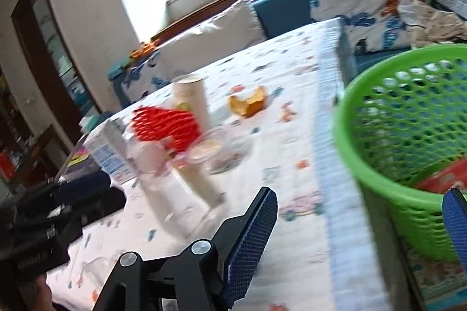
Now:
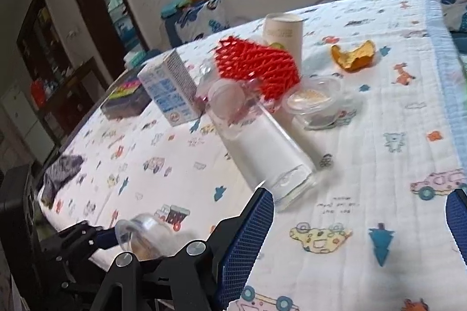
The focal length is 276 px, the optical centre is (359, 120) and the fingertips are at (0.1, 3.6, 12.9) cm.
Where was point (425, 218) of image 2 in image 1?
[288, 237]
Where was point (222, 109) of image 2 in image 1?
[146, 166]
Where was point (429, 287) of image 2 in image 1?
[288, 293]
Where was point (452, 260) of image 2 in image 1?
[307, 270]
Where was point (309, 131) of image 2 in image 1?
[211, 175]
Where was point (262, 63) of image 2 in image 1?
[167, 124]
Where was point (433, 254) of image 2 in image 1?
[292, 266]
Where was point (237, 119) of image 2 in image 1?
[160, 173]
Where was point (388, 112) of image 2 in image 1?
[269, 149]
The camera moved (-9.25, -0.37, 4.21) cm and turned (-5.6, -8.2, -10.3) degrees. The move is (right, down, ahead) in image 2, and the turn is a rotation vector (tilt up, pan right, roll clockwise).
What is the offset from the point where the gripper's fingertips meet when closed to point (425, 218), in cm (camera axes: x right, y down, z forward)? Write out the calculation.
Match in image 1: (288, 237)
Lens distortion: too large to triangulate
Depth by eye ≈ 18.7 cm
Right of the camera ≈ 4.8 cm
Down from the camera ≈ 7.2 cm
Offset = (right, down, depth) − fingertips = (4.8, 7.2, 18.7) − (0.1, 3.6, 12.9) = (4.7, 3.6, 5.8) cm
Between the fingers? no
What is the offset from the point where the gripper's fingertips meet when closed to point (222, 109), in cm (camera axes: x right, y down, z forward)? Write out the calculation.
Match in image 1: (146, 166)
Lens distortion: too large to triangulate
Depth by eye ≈ 27.8 cm
Right of the camera ≈ -15.2 cm
Down from the camera ≈ -1.2 cm
Offset = (right, down, depth) − fingertips = (-15.2, -1.2, 27.8) − (0.1, 3.6, 12.9) = (-15.3, -4.8, 14.9) cm
Between the fingers? no
